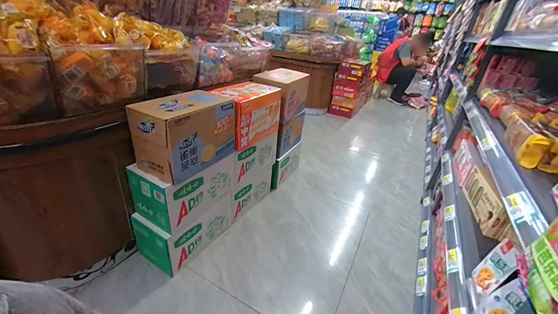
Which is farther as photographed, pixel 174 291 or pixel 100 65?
pixel 174 291

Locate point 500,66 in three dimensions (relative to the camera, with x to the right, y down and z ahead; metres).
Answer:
(1.316, -0.539, 1.499)

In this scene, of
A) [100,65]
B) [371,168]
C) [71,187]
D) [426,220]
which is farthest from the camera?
[371,168]

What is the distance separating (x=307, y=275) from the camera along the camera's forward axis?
99.3cm

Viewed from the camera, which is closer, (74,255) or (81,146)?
(81,146)

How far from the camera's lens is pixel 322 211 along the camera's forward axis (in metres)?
1.35

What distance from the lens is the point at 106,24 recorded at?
81.5cm

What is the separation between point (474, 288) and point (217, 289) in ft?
2.46

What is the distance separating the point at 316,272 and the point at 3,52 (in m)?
1.12

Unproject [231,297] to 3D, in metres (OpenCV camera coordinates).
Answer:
(-0.167, 0.486, 0.874)

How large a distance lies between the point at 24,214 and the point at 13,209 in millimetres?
35

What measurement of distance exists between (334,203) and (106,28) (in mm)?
1268

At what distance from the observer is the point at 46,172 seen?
2.371 ft

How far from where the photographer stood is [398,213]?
142.0cm

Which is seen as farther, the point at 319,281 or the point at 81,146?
the point at 319,281

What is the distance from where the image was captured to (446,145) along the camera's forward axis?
137.7 centimetres

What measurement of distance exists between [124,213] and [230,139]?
19.47 inches

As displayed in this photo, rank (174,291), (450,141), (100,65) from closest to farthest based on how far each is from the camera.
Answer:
1. (100,65)
2. (174,291)
3. (450,141)

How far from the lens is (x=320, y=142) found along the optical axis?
2008 millimetres

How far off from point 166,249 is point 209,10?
1303 millimetres

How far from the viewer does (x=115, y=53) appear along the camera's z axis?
2.360 ft

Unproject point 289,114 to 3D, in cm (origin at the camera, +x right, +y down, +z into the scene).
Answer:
(5.5, -23.1, 137.3)

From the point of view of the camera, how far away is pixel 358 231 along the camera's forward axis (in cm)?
121.6
